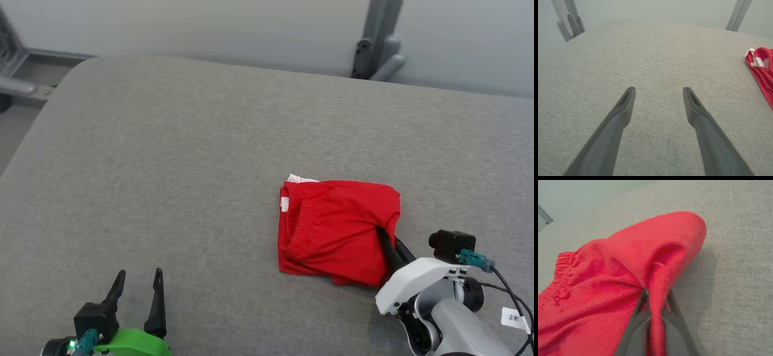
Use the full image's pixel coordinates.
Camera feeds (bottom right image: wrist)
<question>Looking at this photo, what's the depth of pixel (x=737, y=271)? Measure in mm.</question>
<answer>128 mm.</answer>
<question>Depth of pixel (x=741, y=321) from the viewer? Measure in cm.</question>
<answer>10.7 cm.</answer>
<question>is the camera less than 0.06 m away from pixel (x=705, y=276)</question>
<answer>No.</answer>
